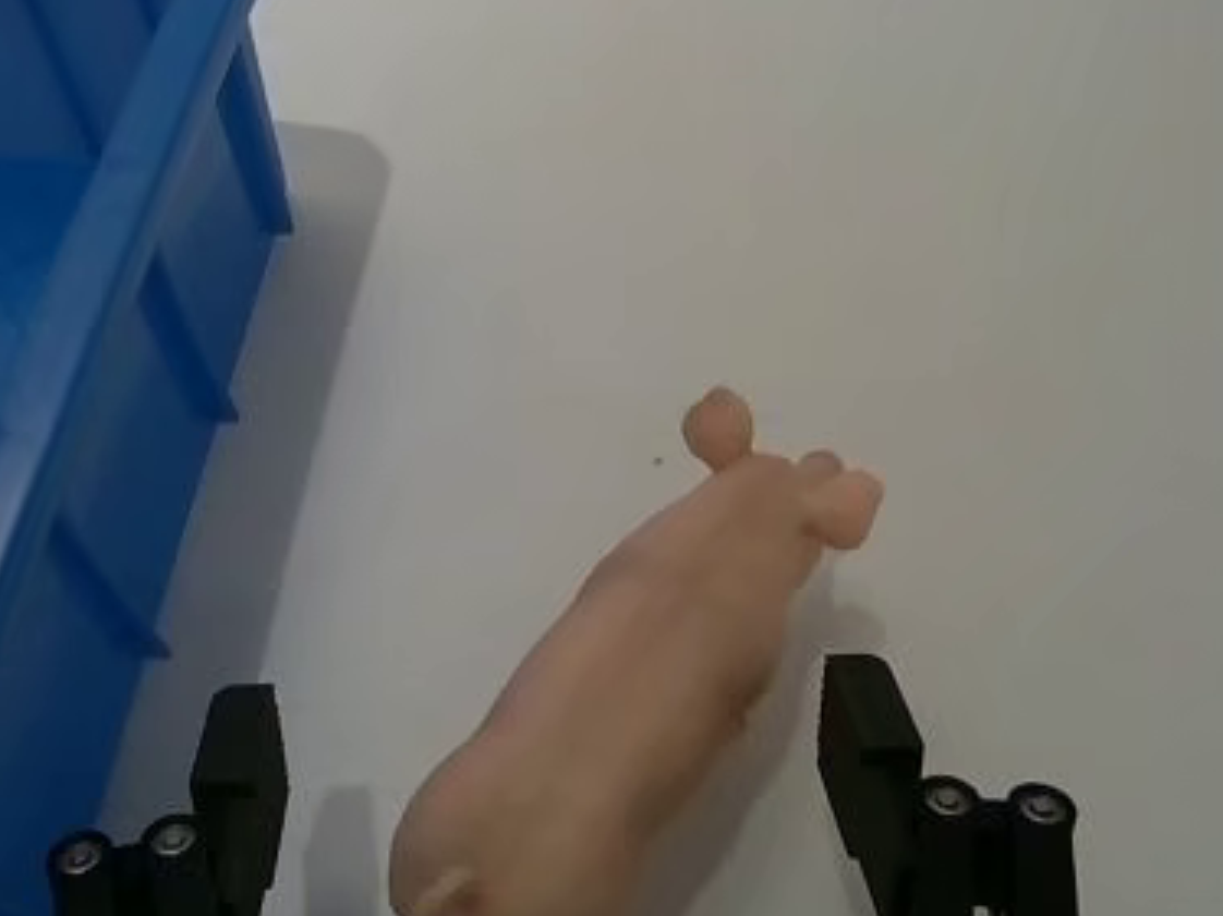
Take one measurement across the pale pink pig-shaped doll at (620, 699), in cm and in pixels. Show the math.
True size ≈ 2.8 cm
Endpoints: (534, 649), (718, 756)
Size in pixels = √((718 − 534)² + (756 − 649)²) = 213 px
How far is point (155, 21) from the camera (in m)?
0.245
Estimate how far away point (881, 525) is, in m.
0.231
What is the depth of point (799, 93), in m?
0.296
